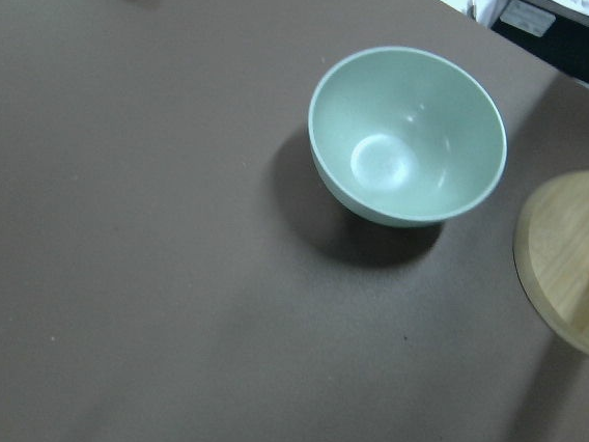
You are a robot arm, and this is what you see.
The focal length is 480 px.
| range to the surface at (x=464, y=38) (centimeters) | 43.3 |
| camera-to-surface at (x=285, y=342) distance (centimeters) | 31.2 |
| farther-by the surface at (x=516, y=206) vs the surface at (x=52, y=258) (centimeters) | 5.4 |
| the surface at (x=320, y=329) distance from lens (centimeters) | 31.8 |
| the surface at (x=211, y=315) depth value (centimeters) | 31.3 |
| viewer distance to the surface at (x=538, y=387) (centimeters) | 31.8 |
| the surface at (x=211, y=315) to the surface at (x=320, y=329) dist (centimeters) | 7.3 |
